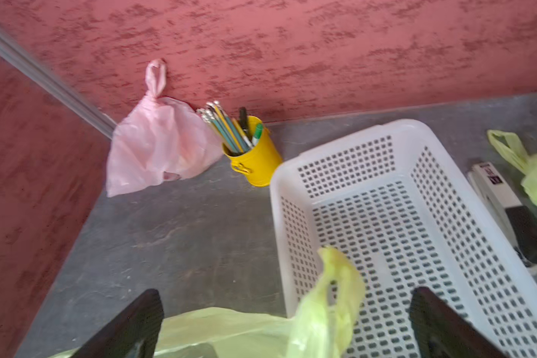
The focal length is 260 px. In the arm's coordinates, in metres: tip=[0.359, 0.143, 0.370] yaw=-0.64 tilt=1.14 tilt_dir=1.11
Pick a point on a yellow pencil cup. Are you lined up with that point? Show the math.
Yellow pencil cup: pixel (259, 162)
Where the gripper would land if lowered vertically: (372, 351)
Error right in the image ≈ -0.153 m
Error up in the image ≈ 0.284 m
Image right, in the arm's axes = (cos(yaw), sin(yaw)) = (cos(-0.64), sin(-0.64)) = (0.802, -0.597)
Image up, in the arm's axes = (-sin(yaw), cos(yaw)) = (0.597, 0.802)
Move = error right · image right + error up · image up = -0.153 · (0.802, -0.597) + 0.284 · (0.597, 0.802) = (0.047, 0.319) m
Target = tip + move = (0.359, 0.143) + (0.047, 0.319) = (0.406, 0.462) m
Distance to move = √(0.047² + 0.319²) = 0.322 m
Lined up (within 0.02 m)? 0.322 ≥ 0.02, so no
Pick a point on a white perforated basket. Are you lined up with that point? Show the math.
White perforated basket: pixel (375, 195)
Where the gripper would land if lowered vertically: (372, 351)
Error right in the image ≈ 0.049 m
Error up in the image ≈ 0.217 m
Image right, in the arm's axes = (cos(yaw), sin(yaw)) = (cos(-0.64), sin(-0.64)) = (0.802, -0.597)
Image up, in the arm's axes = (-sin(yaw), cos(yaw)) = (0.597, 0.802)
Move = error right · image right + error up · image up = 0.049 · (0.802, -0.597) + 0.217 · (0.597, 0.802) = (0.169, 0.145) m
Target = tip + move = (0.359, 0.143) + (0.169, 0.145) = (0.528, 0.288) m
Distance to move = √(0.169² + 0.145²) = 0.223 m
Lined up (within 0.02 m)? 0.223 ≥ 0.02, so no
